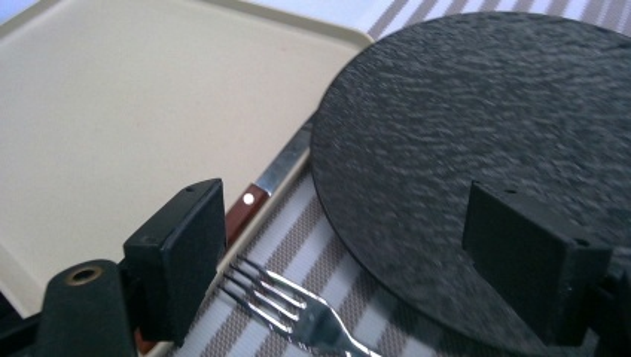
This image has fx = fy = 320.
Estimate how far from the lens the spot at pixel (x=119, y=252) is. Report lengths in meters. 0.190 meters
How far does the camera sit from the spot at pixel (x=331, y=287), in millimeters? 162 millimeters
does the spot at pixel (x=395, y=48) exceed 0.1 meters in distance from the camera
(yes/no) yes
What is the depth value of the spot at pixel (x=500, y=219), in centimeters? 8.2 centimeters
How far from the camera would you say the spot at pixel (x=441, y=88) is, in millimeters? 199 millimeters
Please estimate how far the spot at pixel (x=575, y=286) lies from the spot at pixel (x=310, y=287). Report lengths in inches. 4.6 inches
